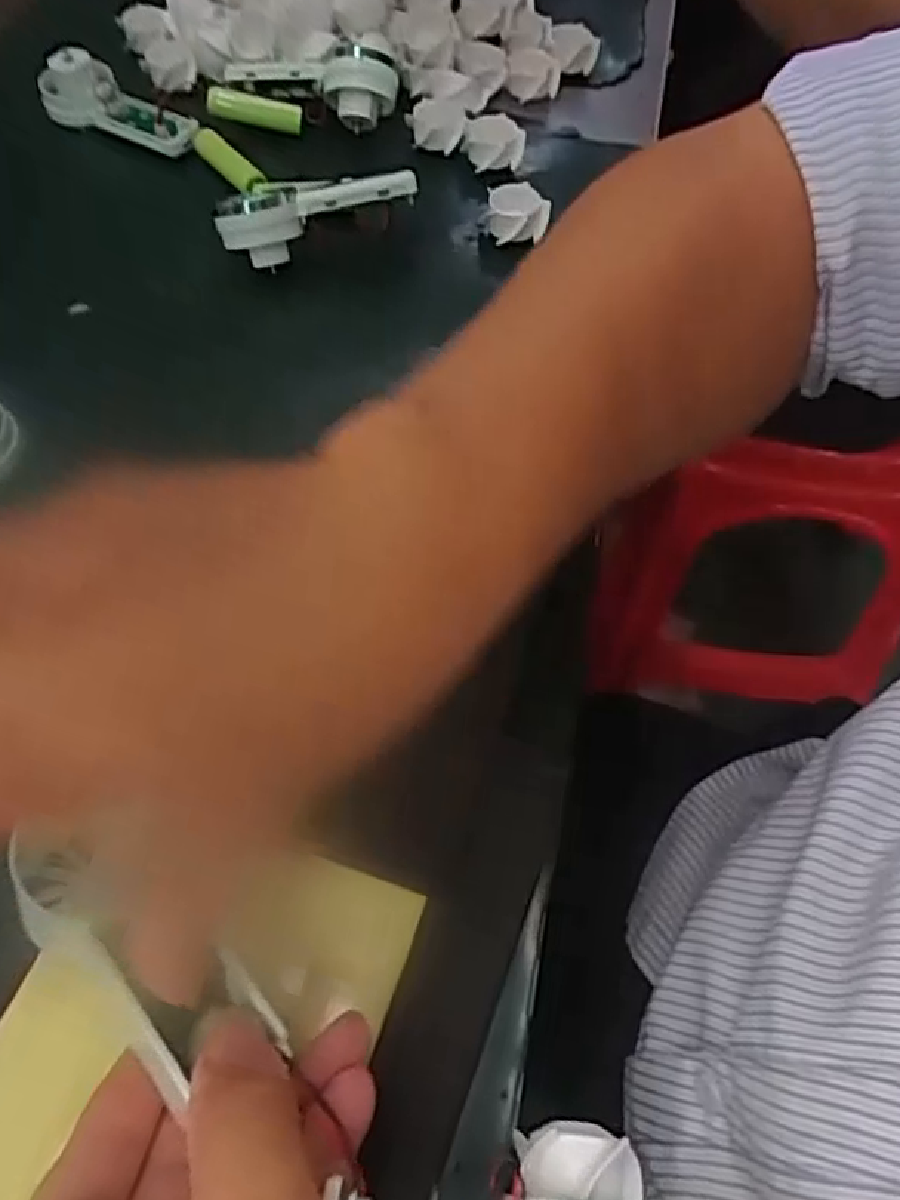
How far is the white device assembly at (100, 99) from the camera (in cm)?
46.4
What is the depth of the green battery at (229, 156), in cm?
45.6
